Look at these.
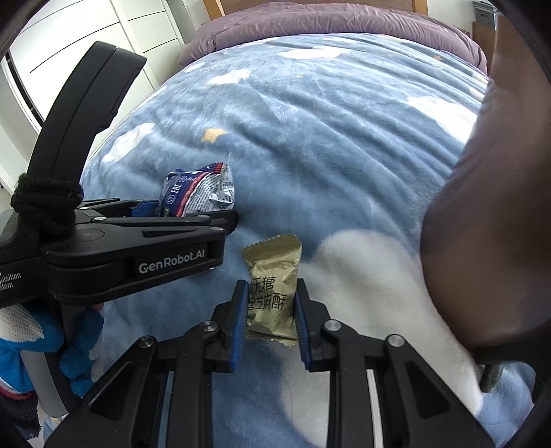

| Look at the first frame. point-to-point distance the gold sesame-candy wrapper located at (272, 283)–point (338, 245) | 47 millimeters |
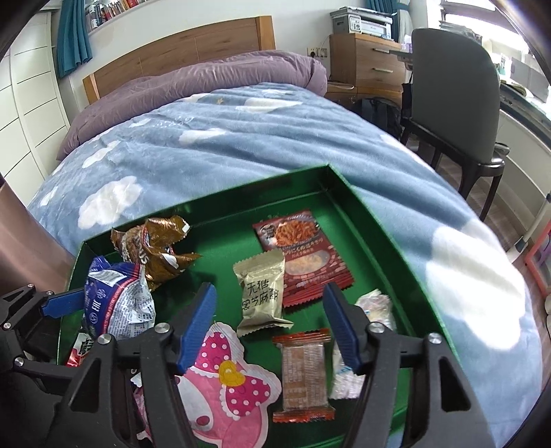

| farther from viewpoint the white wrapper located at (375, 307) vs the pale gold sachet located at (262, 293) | the pale gold sachet |
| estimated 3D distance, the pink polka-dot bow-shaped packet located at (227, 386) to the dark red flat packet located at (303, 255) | 109 millimeters |
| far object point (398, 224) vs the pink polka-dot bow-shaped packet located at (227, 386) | point (398, 224) |
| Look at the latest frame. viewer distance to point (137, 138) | 472 millimeters |
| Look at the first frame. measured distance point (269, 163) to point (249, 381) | 163 millimeters |
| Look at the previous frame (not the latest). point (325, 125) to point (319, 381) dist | 209 millimeters |
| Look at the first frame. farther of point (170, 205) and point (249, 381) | point (170, 205) |
